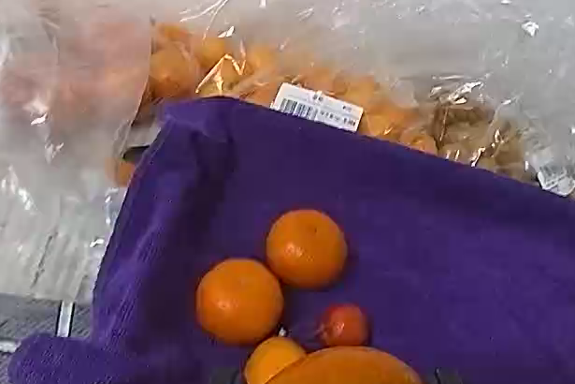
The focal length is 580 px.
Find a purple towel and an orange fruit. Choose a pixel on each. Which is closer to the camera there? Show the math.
Purple towel: pixel (471, 270), depth ≈ 33.9 cm
Orange fruit: pixel (237, 300), depth ≈ 24.6 cm
Comparison: 24.6 < 33.9
Closer to the camera: orange fruit
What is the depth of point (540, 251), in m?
0.365
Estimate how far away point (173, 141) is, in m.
0.278
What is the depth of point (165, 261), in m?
0.248
